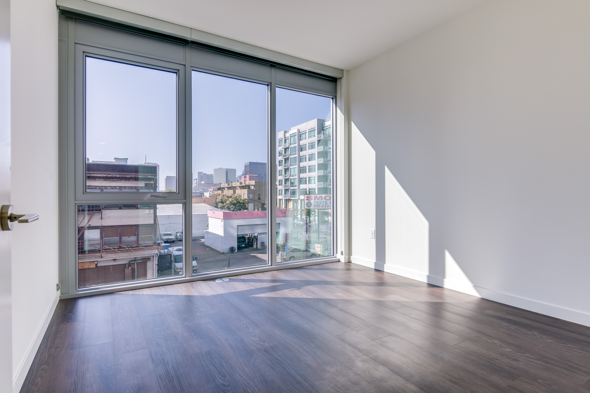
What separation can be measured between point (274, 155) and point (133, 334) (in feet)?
8.01

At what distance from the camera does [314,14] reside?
300 centimetres

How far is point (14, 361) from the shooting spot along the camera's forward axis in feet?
4.99

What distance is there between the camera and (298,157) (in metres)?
4.12

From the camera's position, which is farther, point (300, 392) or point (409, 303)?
point (409, 303)

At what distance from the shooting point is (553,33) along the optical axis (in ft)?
7.89

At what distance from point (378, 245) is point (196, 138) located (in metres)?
2.50

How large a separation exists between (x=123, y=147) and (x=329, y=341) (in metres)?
2.58

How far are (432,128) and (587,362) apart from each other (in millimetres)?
2235

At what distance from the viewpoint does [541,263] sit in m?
2.46

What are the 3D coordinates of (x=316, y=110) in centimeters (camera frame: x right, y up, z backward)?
(30, 119, -434)

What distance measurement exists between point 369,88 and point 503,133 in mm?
1773

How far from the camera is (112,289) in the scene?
2969mm

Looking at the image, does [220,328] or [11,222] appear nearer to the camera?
[11,222]

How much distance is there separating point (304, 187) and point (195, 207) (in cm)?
145

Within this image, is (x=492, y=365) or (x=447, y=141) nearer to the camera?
(x=492, y=365)

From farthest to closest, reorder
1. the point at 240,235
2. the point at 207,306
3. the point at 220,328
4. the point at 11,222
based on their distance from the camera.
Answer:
the point at 240,235 → the point at 207,306 → the point at 220,328 → the point at 11,222

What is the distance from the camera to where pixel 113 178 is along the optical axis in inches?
119

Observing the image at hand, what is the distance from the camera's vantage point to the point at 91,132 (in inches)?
115

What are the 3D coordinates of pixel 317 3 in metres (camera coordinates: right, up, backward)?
(0.20, 1.74, -2.83)

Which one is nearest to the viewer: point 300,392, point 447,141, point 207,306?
point 300,392

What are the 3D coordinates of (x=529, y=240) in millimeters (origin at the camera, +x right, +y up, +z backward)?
(1890, -357, -2531)

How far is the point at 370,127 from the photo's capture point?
3.98m
